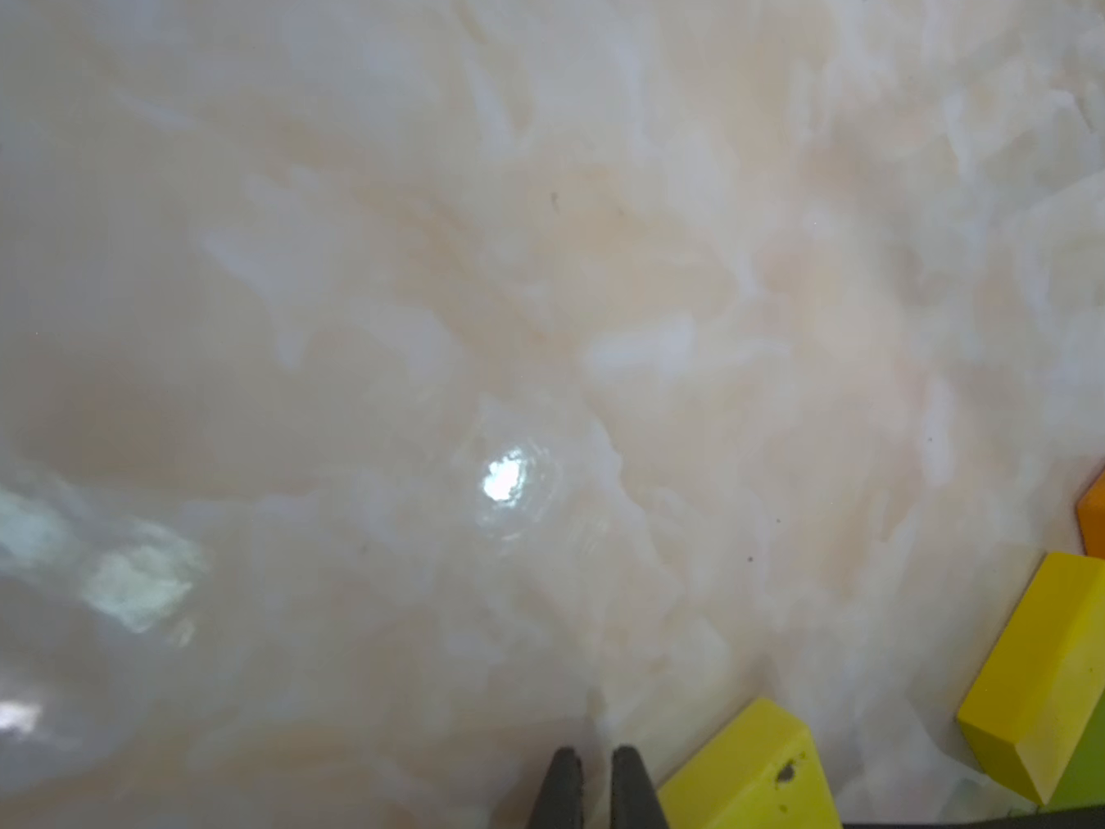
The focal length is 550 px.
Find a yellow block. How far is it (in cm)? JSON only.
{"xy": [1034, 695], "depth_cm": 14.0}
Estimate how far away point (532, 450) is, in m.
0.09
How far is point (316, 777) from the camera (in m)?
0.08
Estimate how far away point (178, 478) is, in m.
0.07
